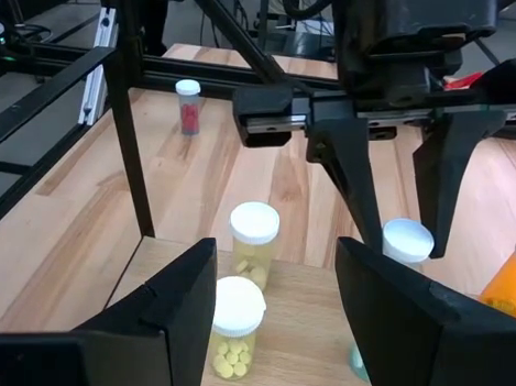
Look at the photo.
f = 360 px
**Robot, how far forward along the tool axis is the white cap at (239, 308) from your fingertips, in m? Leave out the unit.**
0.030

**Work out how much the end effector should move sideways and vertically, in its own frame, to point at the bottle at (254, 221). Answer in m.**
0.008 to the left / 0.024 down

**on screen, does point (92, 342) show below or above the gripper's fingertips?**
below

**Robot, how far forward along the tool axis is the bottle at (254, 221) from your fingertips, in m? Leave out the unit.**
0.078

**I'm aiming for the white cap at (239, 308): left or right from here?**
left

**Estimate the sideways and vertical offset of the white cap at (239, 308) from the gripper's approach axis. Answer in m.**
0.015 to the left / 0.043 down

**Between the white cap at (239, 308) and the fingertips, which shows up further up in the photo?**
the fingertips

